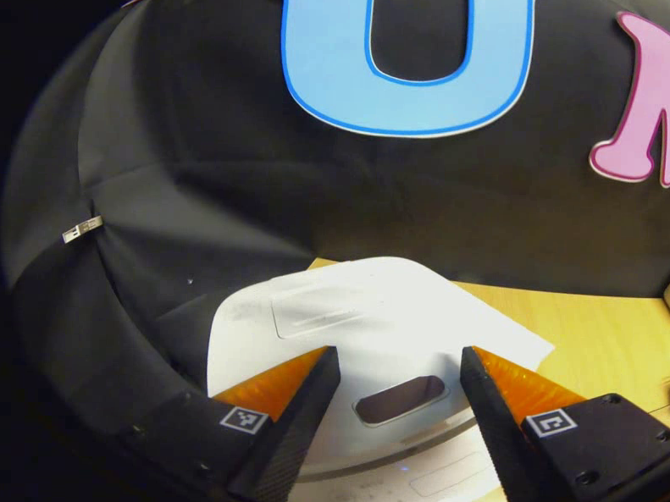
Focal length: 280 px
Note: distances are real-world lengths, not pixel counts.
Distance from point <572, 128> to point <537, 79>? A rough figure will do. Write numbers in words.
eight centimetres
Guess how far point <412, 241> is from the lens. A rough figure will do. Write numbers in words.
forty-three centimetres
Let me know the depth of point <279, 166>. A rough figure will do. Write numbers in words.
thirty-nine centimetres
